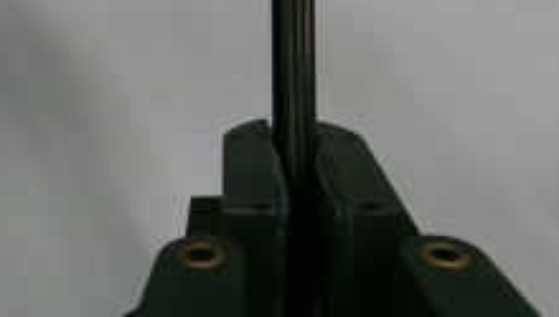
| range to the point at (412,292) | 0.070m. |
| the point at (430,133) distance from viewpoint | 0.239m. |
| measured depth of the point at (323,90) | 0.245m. |
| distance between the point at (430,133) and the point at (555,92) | 0.076m. |
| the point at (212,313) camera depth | 0.062m. |
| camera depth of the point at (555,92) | 0.269m. |
